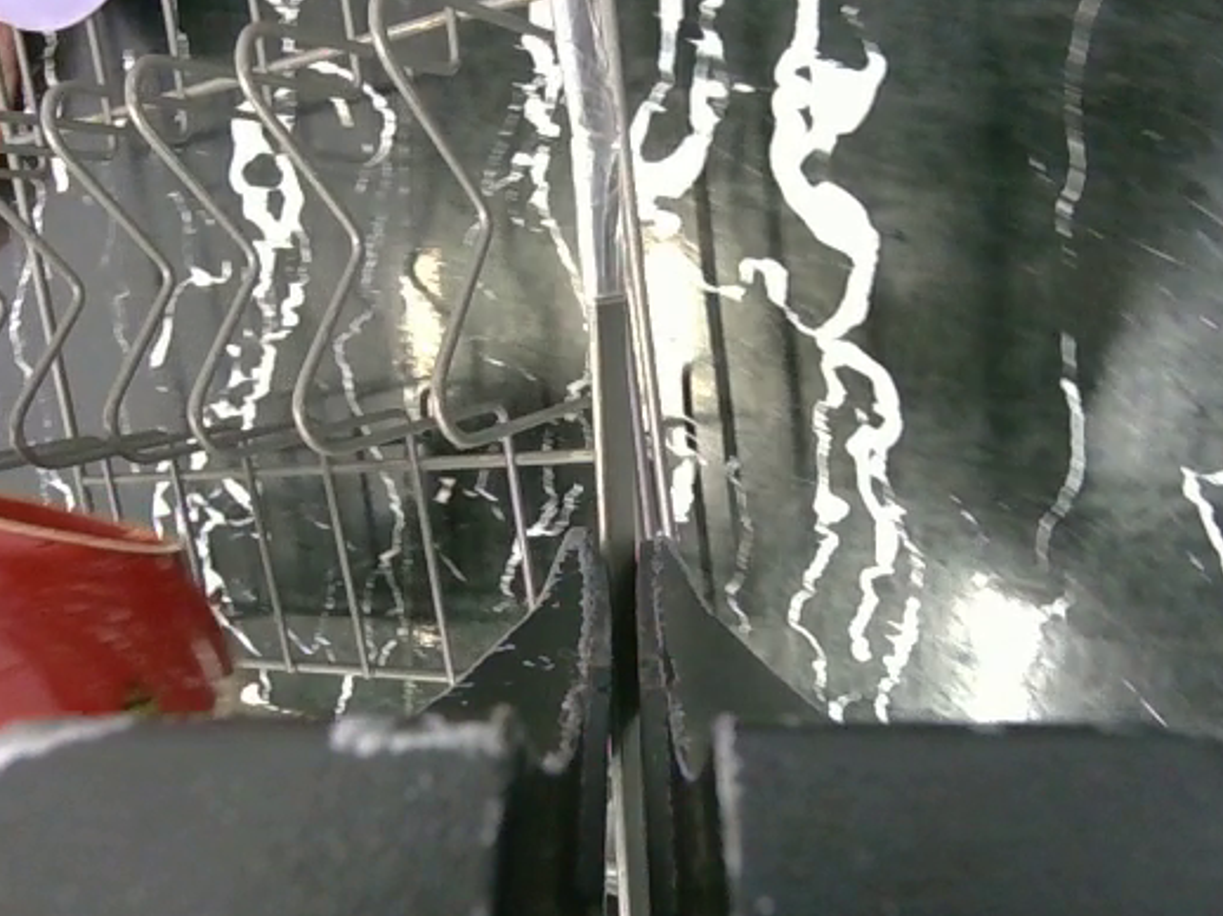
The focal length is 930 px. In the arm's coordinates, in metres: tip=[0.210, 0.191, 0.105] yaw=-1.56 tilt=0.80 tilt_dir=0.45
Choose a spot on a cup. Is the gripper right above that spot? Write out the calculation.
Cup: pixel (20, 610)
Going straight down, the gripper lands at: (782, 456)
Gap right in the image ≈ -0.093 m
Gap up in the image ≈ -0.009 m
Image right, in the arm's axes = (cos(yaw), sin(yaw)) = (cos(-1.56), sin(-1.56)) = (0.011, -1.000)
Image up, in the arm's axes = (-sin(yaw), cos(yaw)) = (1.000, 0.011)
Move = gap right * image right + gap up * image up = -0.093 * (0.011, -1.000) + (-0.009) * (1.000, 0.011) = (-0.010, 0.093) m
New position = tip + move = (0.210, 0.191) + (-0.010, 0.093) = (0.200, 0.284) m
Distance to move = sqrt((-0.010)^2 + 0.093^2) = 0.094 m
Lined up (within 0.02 m)? 0.094 >= 0.02, so no
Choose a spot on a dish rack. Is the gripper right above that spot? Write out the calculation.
Dish rack: pixel (334, 440)
Going straight down, the gripper lands at: (782, 456)
Gap right in the image ≈ -0.140 m
Gap up in the image ≈ -0.003 m
Image right, in the arm's axes = (cos(yaw), sin(yaw)) = (cos(-1.56), sin(-1.56)) = (0.011, -1.000)
Image up, in the arm's axes = (-sin(yaw), cos(yaw)) = (1.000, 0.011)
Move = gap right * image right + gap up * image up = -0.140 * (0.011, -1.000) + (-0.003) * (1.000, 0.011) = (-0.005, 0.140) m
New position = tip + move = (0.210, 0.191) + (-0.005, 0.140) = (0.205, 0.331) m
Distance to move = sqrt((-0.005)^2 + 0.140^2) = 0.140 m
Lined up (within 0.02 m)? 0.140 >= 0.02, so no
